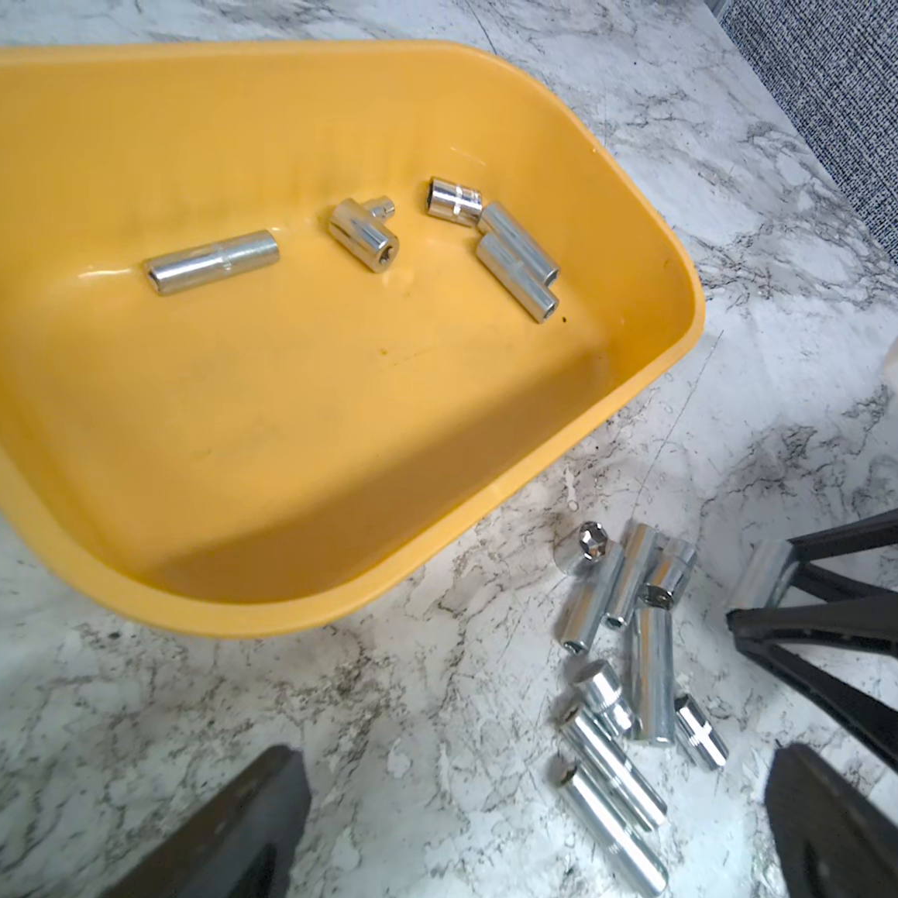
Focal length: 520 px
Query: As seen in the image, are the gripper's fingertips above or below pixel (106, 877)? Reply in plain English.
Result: In the image, the gripper's fingertips are above pixel (106, 877).
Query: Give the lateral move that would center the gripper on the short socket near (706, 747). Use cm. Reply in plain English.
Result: The lateral shift required before the jaws line up with the short socket near (706, 747) is 6.9 cm right.
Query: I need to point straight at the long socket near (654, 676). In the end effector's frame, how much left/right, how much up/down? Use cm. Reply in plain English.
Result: To line the gripper up with the long socket near (654, 676) in its own frame, it should move 4.7 cm right and 6.5 cm down.
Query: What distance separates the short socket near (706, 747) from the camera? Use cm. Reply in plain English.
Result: The distance from the camera to the short socket near (706, 747) comes out to 20.2 cm.
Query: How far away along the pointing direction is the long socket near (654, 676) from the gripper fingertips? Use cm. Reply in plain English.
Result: The fingertips would draw even with the long socket near (654, 676) after a forward move of 8.1 cm.
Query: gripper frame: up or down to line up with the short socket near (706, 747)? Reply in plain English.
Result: For pointing at the short socket near (706, 747), the required vertical shift in the gripper's frame is down.
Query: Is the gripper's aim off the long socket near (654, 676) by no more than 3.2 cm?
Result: no
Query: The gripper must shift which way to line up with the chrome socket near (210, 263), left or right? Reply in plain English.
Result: With respect to the fingers, the chrome socket near (210, 263) is located on the left.
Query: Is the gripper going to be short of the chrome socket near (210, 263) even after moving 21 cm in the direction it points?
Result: no
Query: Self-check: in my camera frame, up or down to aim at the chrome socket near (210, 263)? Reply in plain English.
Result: To face the chrome socket near (210, 263) head-on, the arm should shift in its camera frame up.
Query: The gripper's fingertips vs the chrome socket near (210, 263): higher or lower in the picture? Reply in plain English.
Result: In the picture, the gripper's fingertips appear lower than the chrome socket near (210, 263).
